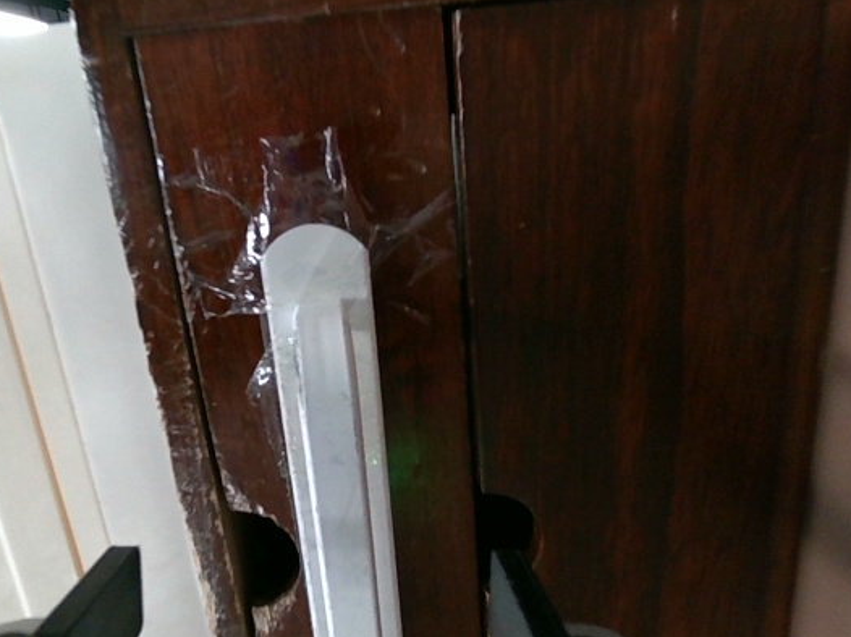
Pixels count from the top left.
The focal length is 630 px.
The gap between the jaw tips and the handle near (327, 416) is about 3 centimeters.
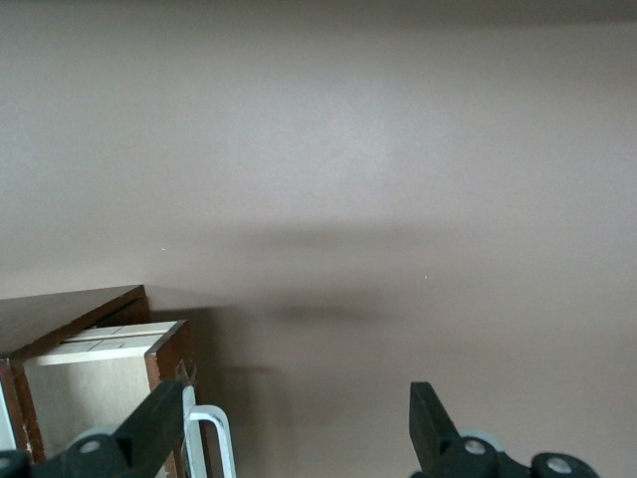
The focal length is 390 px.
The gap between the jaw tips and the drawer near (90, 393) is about 33 centimeters.
